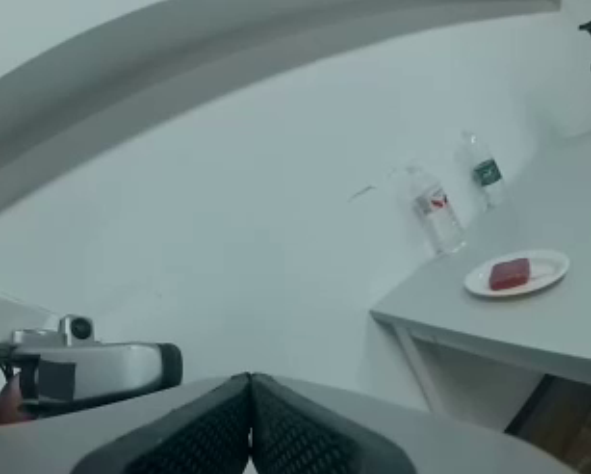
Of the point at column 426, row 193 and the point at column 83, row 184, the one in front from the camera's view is the point at column 83, row 184.
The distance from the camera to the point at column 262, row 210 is 570 millimetres.
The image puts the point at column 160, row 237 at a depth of 491 millimetres.
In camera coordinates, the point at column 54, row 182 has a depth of 417 millimetres.
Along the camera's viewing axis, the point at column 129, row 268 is 465 millimetres out.
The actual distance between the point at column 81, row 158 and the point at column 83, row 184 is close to 49 millimetres.
